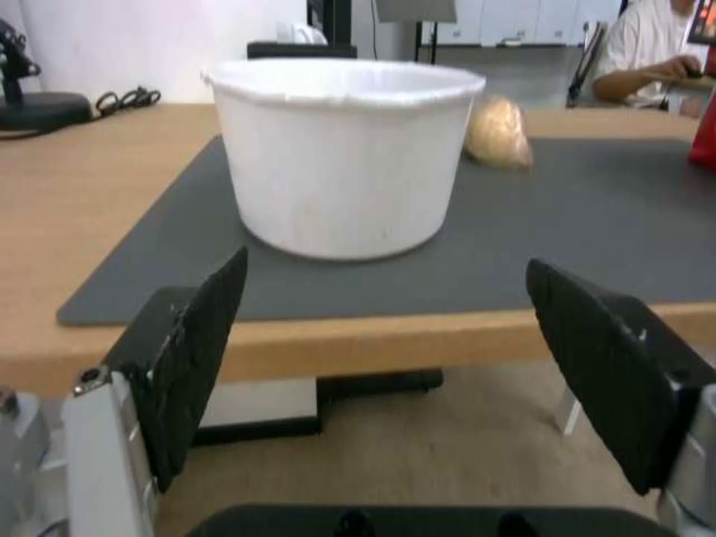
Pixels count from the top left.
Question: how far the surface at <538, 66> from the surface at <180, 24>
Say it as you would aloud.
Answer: one hundred twenty-five inches

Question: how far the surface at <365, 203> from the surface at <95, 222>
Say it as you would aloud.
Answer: ten inches

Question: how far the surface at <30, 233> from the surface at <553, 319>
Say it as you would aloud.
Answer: sixteen inches

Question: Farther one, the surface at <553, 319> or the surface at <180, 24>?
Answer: the surface at <180, 24>

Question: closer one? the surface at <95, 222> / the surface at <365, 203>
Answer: the surface at <365, 203>

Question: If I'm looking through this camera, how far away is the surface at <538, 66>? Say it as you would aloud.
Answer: one hundred twenty-one inches

